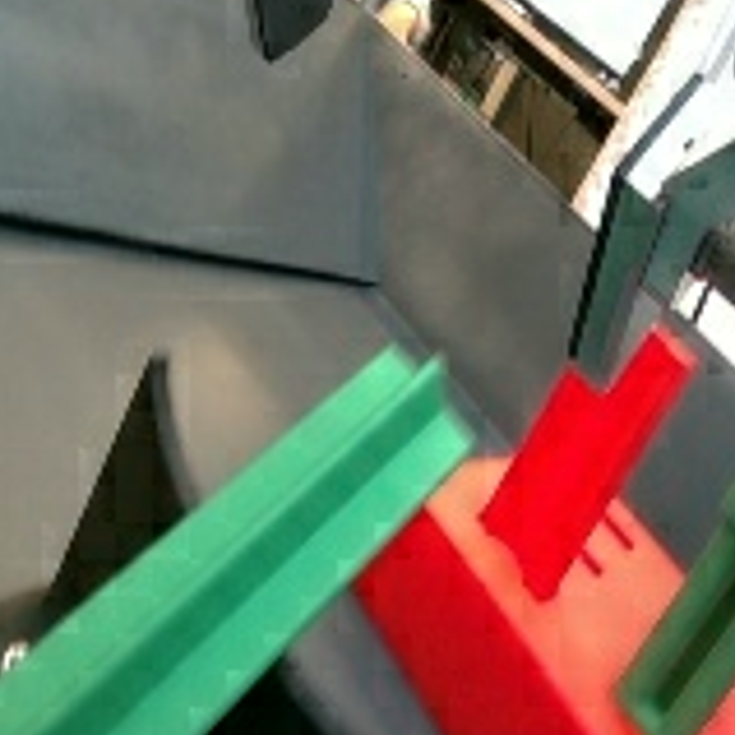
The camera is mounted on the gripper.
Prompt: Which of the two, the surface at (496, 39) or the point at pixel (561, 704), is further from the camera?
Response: The surface at (496, 39)

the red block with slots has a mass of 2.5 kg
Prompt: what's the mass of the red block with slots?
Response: 2.5 kg

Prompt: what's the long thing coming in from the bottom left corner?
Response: a green ridged bar

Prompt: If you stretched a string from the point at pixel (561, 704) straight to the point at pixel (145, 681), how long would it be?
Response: 6.9 inches

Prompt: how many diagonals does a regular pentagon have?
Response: a regular pentagon has five diagonals.

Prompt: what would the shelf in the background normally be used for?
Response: storing things

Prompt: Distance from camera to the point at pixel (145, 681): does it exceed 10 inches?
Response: No

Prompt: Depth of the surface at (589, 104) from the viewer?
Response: 79.3 inches

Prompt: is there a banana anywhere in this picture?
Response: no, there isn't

